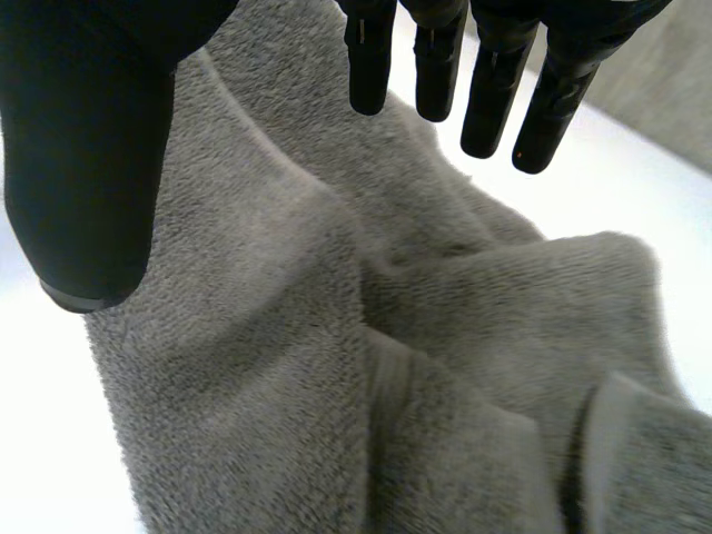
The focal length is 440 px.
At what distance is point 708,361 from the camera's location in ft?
1.02
